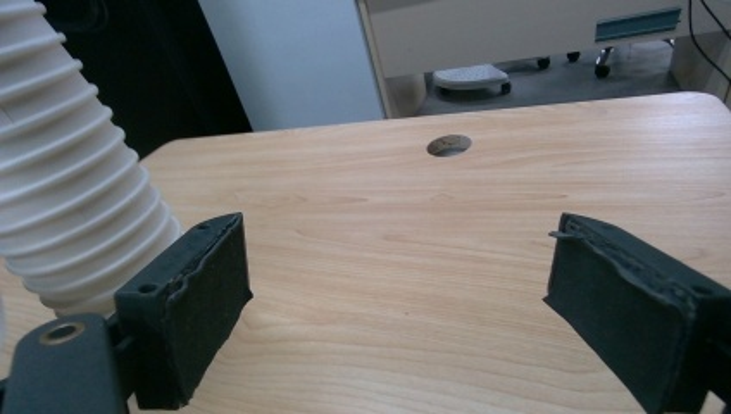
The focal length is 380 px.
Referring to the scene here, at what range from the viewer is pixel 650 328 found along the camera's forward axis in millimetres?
66

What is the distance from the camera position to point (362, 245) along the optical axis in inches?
12.62

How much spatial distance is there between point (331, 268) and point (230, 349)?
96mm

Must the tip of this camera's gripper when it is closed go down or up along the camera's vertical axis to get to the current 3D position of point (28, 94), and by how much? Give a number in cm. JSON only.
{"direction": "up", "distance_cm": 5.8}

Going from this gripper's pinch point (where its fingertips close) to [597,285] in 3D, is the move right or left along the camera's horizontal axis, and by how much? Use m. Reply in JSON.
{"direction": "right", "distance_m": 0.040}

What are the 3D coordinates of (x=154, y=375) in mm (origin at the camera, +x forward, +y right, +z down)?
(64, -36, 29)

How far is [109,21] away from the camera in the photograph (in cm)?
140.2

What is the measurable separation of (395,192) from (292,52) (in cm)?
147.2

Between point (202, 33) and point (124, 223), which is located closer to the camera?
point (124, 223)

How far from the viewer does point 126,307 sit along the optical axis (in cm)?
6.1

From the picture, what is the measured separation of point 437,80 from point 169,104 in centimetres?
132.9

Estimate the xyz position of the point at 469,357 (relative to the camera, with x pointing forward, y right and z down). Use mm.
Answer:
(215, 60, 87)

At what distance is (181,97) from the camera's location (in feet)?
5.405

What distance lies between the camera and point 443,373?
21.1cm

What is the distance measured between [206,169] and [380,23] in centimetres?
116.8

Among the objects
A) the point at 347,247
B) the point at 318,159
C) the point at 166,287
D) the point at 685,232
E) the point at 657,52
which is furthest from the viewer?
the point at 657,52

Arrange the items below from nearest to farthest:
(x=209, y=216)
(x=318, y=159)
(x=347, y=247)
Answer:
(x=347, y=247) → (x=209, y=216) → (x=318, y=159)

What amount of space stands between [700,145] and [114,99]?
1776mm

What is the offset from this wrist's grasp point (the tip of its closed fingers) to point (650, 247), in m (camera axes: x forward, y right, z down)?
(-0.036, 0.050, 0.002)

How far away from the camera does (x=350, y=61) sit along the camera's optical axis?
1.578m

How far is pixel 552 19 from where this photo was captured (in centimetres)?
125.4

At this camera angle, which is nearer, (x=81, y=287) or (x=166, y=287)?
(x=166, y=287)

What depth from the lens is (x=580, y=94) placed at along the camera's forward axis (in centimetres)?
167.2

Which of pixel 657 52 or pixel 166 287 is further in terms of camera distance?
pixel 657 52

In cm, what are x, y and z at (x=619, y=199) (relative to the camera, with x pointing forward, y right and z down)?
(28.5, 19.6, -0.6)

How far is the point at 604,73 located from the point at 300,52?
1413mm

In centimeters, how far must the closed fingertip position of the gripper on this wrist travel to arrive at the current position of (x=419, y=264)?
17.9
